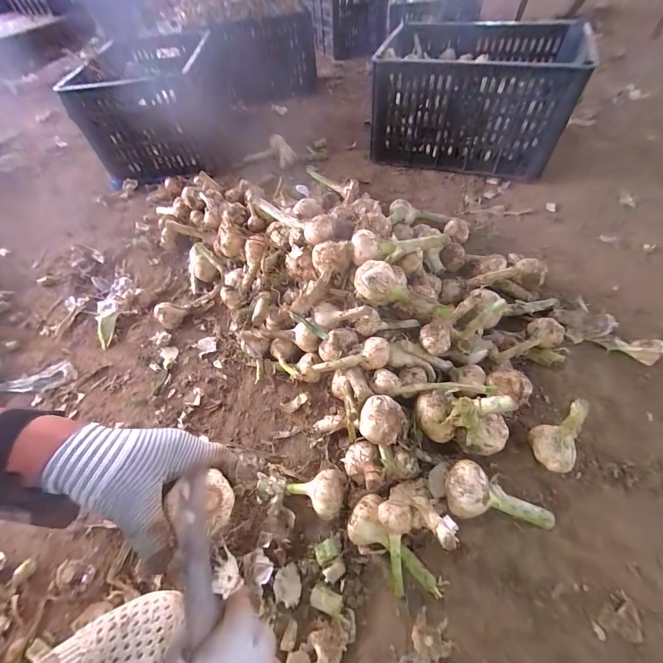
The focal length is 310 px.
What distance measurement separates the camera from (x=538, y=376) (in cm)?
45.8

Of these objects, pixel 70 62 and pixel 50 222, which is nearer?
pixel 50 222

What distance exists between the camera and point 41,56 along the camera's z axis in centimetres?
146.6

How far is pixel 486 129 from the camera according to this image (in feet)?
2.345

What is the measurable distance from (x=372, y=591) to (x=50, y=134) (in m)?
1.610

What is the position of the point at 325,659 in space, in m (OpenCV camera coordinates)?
(-0.006, 0.319, 0.299)

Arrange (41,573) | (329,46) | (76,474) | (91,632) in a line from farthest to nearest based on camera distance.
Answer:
(329,46), (41,573), (91,632), (76,474)

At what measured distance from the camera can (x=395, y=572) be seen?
0.324 meters

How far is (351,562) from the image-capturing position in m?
0.349

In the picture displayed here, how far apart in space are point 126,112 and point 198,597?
3.138 feet

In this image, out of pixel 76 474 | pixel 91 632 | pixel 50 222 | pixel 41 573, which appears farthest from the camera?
pixel 50 222

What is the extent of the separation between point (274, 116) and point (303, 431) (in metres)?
1.128

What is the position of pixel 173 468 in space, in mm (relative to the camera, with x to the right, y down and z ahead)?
(-135, 117, 262)

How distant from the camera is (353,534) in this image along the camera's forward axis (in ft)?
1.103

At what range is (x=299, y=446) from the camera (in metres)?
0.424

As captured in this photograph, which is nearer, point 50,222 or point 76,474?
point 76,474

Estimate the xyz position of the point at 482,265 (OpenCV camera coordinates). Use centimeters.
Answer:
(26.8, -11.7, 54.6)

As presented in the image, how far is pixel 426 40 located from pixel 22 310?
1200 mm

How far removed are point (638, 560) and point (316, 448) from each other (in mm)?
369

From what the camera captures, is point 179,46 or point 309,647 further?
point 179,46

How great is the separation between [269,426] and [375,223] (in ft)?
1.107

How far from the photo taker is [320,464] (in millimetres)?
409

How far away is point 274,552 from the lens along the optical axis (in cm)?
35.5
